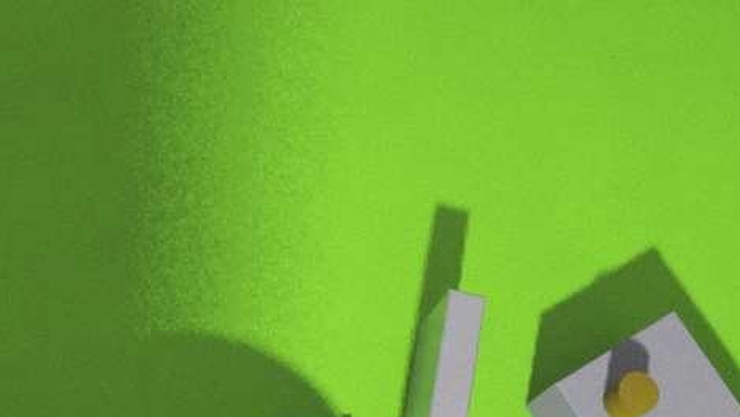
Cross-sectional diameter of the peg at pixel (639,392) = 1.7 centimeters
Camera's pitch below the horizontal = 66 deg
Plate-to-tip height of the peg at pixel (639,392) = 1.9 centimeters
